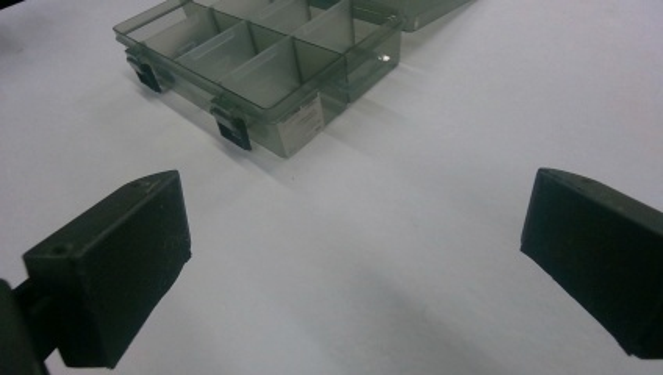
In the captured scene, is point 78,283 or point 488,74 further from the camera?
point 488,74

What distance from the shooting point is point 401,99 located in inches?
9.40

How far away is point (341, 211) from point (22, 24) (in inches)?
19.70

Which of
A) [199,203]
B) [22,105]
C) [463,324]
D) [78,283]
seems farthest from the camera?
[22,105]

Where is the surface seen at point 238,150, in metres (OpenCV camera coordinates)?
(-0.061, -0.025, 0.226)

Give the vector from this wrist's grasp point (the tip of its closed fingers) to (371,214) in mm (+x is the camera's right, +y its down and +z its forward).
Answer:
(13, 6, 71)

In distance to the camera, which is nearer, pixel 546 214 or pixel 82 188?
pixel 546 214

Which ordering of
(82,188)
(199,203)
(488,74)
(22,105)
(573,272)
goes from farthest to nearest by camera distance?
(22,105) → (488,74) → (82,188) → (199,203) → (573,272)

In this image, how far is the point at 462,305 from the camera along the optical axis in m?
0.15

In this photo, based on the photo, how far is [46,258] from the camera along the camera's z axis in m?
0.05

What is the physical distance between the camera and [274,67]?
0.23 metres

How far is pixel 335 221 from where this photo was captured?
0.18 metres

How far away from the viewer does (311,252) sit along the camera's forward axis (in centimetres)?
17.4

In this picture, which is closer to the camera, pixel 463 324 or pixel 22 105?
pixel 463 324

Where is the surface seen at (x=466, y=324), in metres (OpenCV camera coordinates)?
(0.058, 0.058, 0.143)

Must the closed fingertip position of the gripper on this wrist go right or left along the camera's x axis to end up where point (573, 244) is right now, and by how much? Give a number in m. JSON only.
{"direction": "right", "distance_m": 0.047}

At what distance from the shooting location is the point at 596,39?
25.3 centimetres

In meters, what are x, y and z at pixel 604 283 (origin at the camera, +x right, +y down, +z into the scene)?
(0.058, 0.020, 0.071)

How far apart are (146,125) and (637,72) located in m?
0.35

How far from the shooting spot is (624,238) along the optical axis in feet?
0.22

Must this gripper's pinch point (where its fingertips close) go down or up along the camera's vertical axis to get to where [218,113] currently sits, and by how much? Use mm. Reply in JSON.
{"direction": "up", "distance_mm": 54}

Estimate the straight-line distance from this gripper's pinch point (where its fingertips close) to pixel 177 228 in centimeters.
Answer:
5.5

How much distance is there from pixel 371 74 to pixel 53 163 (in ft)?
0.78

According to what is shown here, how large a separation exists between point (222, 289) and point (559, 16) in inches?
12.96

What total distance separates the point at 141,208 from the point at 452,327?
0.424 ft

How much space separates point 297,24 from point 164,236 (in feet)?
0.86

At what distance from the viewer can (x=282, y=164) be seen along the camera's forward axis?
0.701ft
